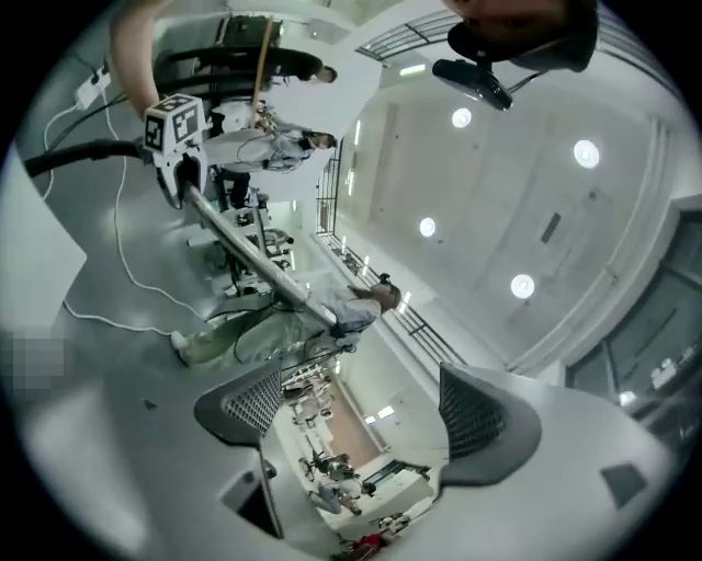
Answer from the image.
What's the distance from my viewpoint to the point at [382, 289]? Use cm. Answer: 118.0 cm
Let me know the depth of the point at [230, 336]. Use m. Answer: 0.770 m
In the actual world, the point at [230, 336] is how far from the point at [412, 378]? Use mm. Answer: 2902 mm
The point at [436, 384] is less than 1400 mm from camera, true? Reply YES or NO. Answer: NO
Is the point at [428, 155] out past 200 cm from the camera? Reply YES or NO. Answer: YES
